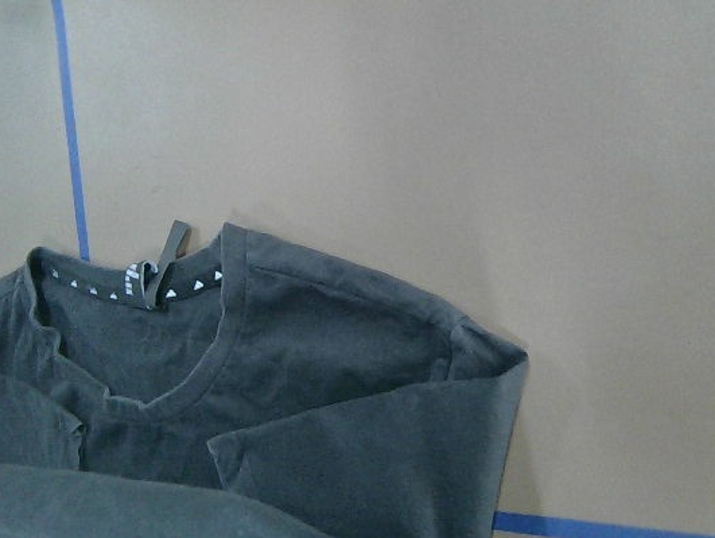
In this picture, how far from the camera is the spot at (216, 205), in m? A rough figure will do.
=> 0.37 m
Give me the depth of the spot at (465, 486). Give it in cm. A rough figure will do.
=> 30 cm
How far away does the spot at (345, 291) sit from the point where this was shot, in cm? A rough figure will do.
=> 32 cm
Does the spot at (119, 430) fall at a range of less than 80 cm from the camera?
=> Yep
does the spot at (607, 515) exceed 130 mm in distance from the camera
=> Yep
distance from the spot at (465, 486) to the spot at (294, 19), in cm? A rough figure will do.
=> 26 cm
